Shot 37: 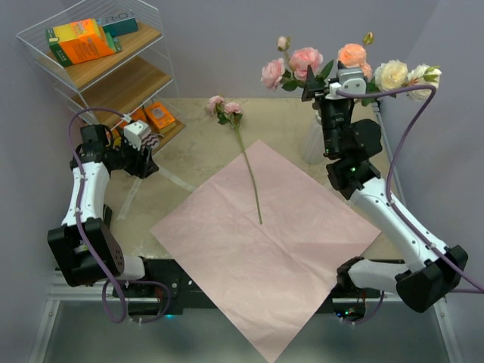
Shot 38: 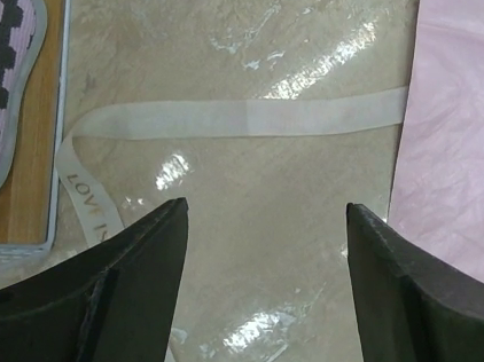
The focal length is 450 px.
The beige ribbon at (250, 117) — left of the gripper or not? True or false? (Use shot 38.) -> True.
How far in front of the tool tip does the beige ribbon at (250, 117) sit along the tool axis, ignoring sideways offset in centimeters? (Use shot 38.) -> 13.3
